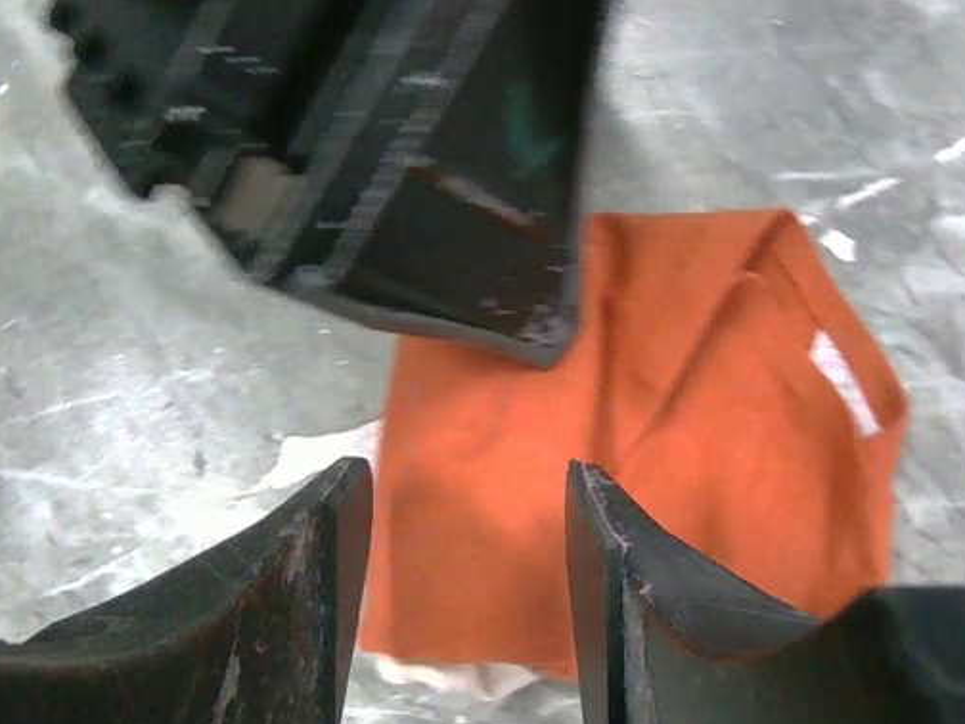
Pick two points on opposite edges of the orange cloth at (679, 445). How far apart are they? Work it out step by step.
True size ≈ 11.9 cm
Edges: (386, 415), (895, 467)
Size in the image = √((895 − 386)² + (467 − 415)²) = 512 px
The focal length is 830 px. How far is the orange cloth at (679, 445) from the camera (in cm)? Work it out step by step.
Distance = focal length × true size ÷ size in the image = 830 × 11.9 ÷ 512 = 19.3 cm
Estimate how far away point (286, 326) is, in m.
0.206
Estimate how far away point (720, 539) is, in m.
0.189
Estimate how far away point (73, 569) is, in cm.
19.9
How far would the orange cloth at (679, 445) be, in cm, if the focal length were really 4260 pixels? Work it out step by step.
Distance = focal length × true size ÷ size in the image = 4260 × 11.9 ÷ 512 = 99.0 cm
